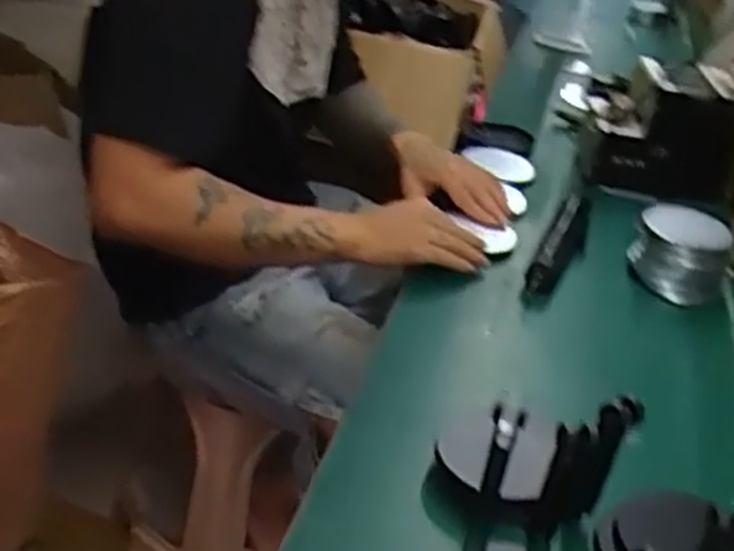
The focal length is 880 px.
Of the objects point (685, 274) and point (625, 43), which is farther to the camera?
point (625, 43)

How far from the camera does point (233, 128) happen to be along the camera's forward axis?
102.2cm

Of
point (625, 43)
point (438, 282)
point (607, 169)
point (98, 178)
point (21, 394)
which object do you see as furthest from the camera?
point (625, 43)

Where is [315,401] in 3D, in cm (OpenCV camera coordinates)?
(-6.1, 14.9, 104.3)

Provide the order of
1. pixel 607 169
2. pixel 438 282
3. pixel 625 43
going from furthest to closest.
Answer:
pixel 625 43
pixel 607 169
pixel 438 282

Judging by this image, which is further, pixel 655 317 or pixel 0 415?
pixel 0 415

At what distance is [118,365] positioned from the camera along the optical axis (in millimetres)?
1334

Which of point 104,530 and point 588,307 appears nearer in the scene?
point 588,307

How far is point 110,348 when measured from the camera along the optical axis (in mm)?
1319

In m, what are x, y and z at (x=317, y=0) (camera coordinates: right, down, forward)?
(-0.062, -0.346, 1.126)

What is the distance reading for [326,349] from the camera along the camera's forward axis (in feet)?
3.450

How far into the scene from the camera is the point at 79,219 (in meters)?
1.425

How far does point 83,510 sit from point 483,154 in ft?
2.893

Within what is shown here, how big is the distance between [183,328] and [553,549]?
23.67 inches

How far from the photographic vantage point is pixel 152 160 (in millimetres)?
837

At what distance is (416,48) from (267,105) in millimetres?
425

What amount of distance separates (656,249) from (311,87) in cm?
48.0

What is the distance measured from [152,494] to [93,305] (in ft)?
1.135

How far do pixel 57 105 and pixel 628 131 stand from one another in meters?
1.614

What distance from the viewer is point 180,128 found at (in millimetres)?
1045

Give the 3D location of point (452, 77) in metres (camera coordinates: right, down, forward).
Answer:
(0.131, -0.304, 1.361)

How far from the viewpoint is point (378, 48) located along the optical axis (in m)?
1.359

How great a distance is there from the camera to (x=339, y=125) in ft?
3.816
